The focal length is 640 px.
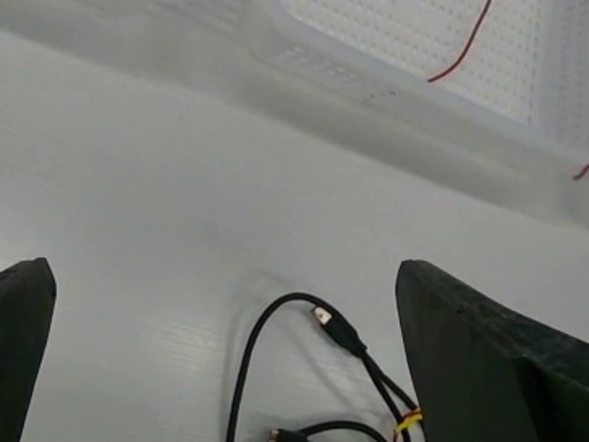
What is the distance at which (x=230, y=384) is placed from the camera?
404 millimetres

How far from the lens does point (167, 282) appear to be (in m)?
0.397

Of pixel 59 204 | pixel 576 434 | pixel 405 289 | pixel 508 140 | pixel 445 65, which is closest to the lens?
pixel 576 434

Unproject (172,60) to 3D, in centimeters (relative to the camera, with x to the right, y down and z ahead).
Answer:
(-8.3, -10.9, 42.4)

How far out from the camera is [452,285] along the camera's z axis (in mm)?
124

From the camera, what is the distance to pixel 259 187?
43.7cm

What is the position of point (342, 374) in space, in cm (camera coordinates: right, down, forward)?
(3.2, 10.5, 44.1)

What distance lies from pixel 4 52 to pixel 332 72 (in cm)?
20.5

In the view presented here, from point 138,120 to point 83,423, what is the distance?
0.621 ft

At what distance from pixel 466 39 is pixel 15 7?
360 millimetres

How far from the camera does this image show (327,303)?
0.436m

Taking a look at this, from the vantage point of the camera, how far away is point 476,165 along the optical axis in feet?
1.733

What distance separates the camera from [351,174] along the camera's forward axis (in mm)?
473

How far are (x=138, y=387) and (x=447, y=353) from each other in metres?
0.299

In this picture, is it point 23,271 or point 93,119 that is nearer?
point 23,271

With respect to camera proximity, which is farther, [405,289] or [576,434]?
[405,289]

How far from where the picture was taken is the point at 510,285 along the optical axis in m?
0.522

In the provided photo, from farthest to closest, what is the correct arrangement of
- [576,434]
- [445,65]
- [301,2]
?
[445,65], [301,2], [576,434]

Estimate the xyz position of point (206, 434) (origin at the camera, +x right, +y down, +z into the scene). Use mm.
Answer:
(-55, 132, 392)

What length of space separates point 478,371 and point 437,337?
0.020m

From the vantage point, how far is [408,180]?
0.495 meters

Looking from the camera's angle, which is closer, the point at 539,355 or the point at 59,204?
the point at 539,355

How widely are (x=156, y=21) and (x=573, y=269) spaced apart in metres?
0.399
